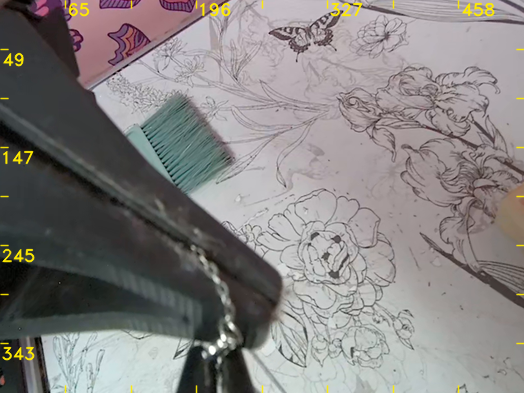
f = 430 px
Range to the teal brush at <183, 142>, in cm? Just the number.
46.7

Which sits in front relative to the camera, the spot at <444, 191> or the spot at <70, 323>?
spot at <70, 323>

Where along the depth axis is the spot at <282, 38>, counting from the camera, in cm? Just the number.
52.2

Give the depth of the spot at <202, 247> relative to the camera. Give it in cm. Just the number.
8.1

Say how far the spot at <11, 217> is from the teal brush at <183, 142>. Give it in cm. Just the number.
40.6

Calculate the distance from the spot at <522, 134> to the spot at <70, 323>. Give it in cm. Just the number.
40.7

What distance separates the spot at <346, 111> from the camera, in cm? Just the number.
45.1

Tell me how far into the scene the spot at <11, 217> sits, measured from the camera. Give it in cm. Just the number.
6.8

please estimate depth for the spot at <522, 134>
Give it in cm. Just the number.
39.9

